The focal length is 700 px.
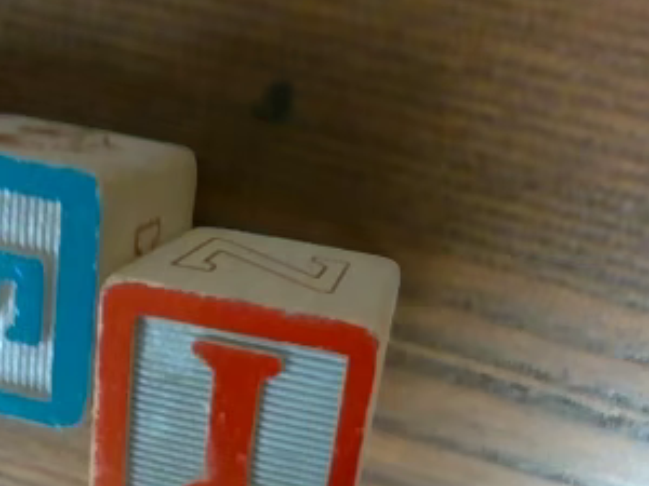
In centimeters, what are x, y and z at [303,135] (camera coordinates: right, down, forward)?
(-0.3, -1.4, 9.6)

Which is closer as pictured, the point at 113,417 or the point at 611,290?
the point at 113,417

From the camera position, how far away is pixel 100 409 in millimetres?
73

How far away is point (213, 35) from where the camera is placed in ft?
0.312

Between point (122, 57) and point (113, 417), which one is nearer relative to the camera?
point (113, 417)

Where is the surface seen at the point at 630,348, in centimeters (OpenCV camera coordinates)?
(4.1, 1.4, 9.5)

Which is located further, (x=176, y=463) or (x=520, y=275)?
(x=520, y=275)

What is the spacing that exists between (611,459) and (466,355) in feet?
0.083

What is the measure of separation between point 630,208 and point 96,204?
0.216ft

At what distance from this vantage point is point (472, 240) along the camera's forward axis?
0.313ft

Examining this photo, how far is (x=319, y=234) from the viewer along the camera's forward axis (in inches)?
3.87

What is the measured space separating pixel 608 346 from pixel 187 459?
0.192 feet

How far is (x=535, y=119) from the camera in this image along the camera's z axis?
0.299 feet

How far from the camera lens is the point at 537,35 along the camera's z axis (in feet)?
0.293

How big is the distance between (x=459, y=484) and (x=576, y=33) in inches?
2.52

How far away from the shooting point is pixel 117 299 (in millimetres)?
70

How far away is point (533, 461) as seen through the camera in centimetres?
10.0

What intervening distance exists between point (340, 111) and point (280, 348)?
39 mm

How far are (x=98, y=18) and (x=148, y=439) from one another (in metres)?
0.058

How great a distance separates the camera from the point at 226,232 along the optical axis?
98mm

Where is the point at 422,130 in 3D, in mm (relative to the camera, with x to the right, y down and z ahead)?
(13, -14, 93)
